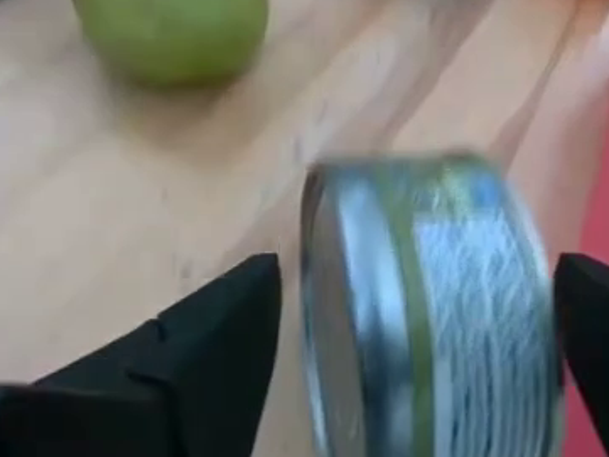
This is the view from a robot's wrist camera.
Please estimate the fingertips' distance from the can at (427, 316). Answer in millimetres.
18 mm
